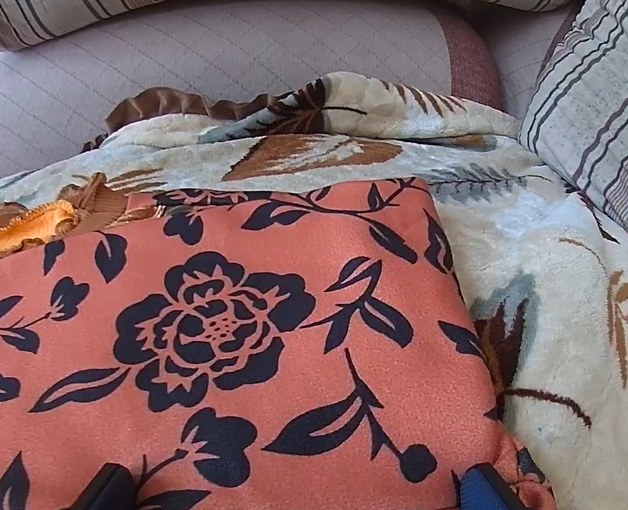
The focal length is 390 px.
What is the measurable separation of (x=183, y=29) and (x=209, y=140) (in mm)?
164

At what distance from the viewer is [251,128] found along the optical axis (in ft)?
1.19

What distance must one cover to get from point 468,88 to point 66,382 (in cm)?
52.5

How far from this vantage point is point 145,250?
6.70 inches

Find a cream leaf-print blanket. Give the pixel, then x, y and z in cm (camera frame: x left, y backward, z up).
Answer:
(606,349), at (-13.8, -14.3, -3.4)

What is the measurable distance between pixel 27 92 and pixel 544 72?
0.62 metres

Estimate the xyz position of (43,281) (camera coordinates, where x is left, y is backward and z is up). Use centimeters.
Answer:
(12.6, -15.2, -0.5)

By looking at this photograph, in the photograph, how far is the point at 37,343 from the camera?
123mm

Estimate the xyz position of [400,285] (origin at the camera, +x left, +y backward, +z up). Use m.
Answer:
(-0.034, -0.152, -0.011)

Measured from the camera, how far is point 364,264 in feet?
0.53

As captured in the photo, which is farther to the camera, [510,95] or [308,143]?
[510,95]

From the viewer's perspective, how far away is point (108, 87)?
1.266 feet

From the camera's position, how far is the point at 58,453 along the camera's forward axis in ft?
0.30

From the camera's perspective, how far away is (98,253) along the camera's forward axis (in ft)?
0.55

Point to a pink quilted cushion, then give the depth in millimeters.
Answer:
(222,69), 403 millimeters

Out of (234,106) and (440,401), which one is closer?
(440,401)

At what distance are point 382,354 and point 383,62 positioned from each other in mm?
413

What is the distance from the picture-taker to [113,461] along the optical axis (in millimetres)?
91

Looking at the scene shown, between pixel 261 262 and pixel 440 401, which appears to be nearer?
pixel 440 401
